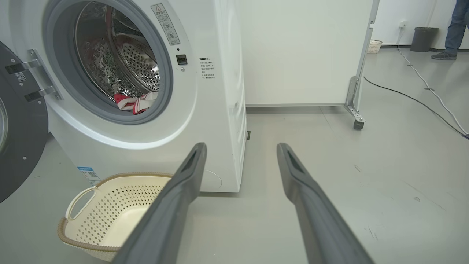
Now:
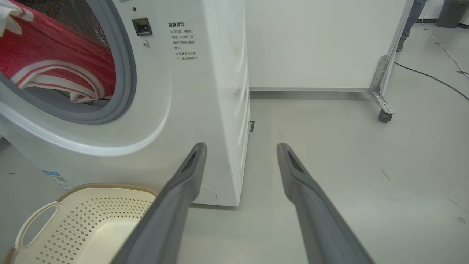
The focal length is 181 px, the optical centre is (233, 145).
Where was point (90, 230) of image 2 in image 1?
[116, 215]
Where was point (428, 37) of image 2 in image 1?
[403, 60]
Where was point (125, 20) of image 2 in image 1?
[171, 55]
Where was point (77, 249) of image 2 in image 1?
[106, 229]
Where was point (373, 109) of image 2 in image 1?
[349, 120]
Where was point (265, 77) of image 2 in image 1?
[258, 95]
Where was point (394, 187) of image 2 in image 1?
[364, 178]
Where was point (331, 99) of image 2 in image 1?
[314, 113]
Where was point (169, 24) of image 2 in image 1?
[200, 58]
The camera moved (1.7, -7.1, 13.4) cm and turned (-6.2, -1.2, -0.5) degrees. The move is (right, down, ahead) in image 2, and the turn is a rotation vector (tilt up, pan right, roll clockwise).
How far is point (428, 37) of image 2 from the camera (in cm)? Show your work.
Match in image 1: (403, 60)
Lens distortion: too large to triangulate
Depth by eye ~ 155.6 cm
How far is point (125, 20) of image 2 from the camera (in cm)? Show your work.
Match in image 1: (171, 55)
Lens distortion: small
Without the rotation = (171, 55) rotated by (6.2, 1.2, 0.5) degrees = (172, 29)
Parallax in x = 172 - 125 = 47 px
Pixels from centre = 172 - 233 = -61 px
Depth = (focal length * move right - pixels from centre * move ahead) / parallax = (181 * 1.7 - (-61) * 13.4) / 47 = (307.7 - (-817.4)) / 47 = 1125.1 / 47 = 23.9 cm
